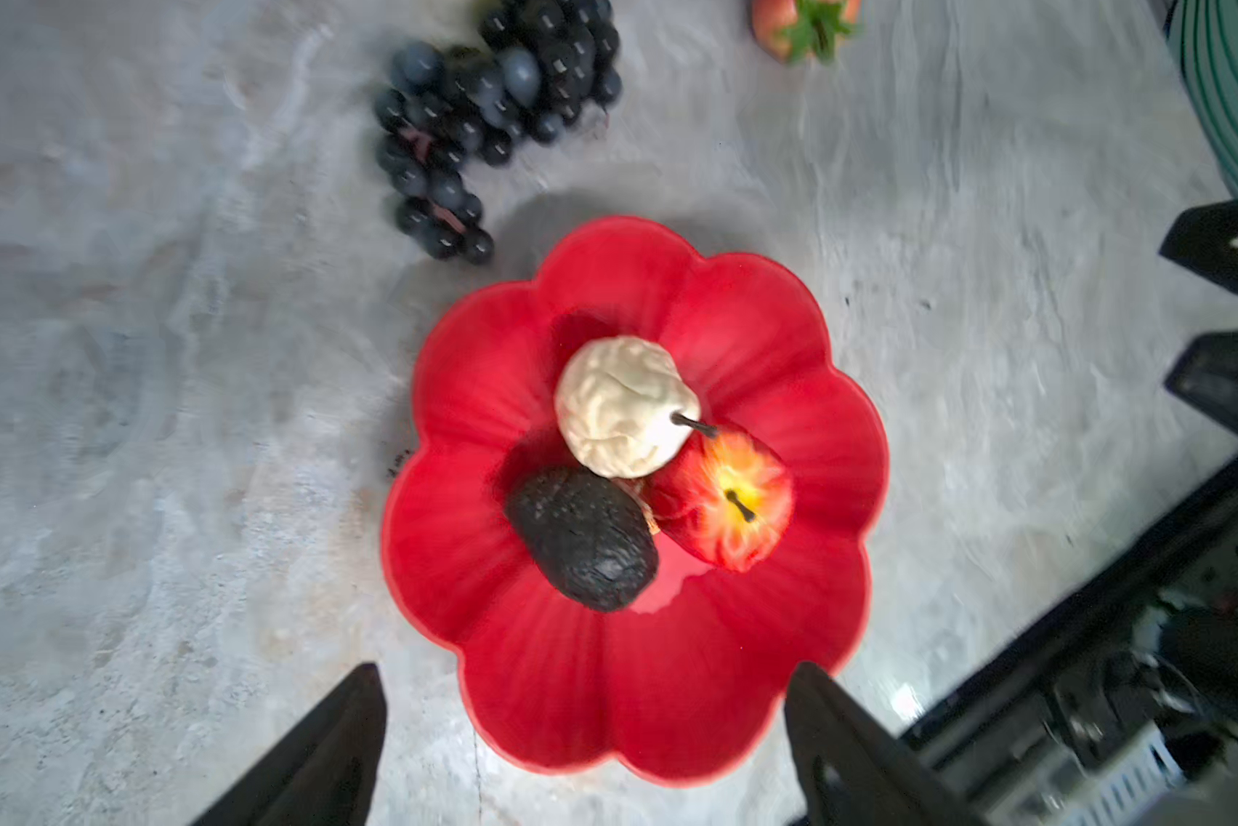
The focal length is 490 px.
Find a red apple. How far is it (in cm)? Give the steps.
Location: (723, 491)
Edge pixels: (680, 544), (772, 452)
Size in pixels = √((772 − 680)² + (544 − 452)²) = 130 px
Real size ≈ 6.1 cm
Depth = focal length × real size / size in pixels = 490 × 6.1 / 130 = 23.0 cm
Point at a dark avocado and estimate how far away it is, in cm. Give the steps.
Location: (577, 521)
Edge pixels: (545, 470), (632, 601)
Size in pixels = √((632 − 545)² + (601 − 470)²) = 157 px
Real size ≈ 7.2 cm
Depth = focal length × real size / size in pixels = 490 × 7.2 / 157 = 22.5 cm
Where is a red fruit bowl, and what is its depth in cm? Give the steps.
Location: (655, 685)
Edge pixels: (404, 468), (864, 536)
Size in pixels = √((864 − 404)² + (536 − 468)²) = 465 px
Real size ≈ 23.5 cm
Depth = focal length × real size / size in pixels = 490 × 23.5 / 465 = 24.8 cm
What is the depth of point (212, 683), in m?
0.246
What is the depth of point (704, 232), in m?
0.303
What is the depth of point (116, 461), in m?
0.243
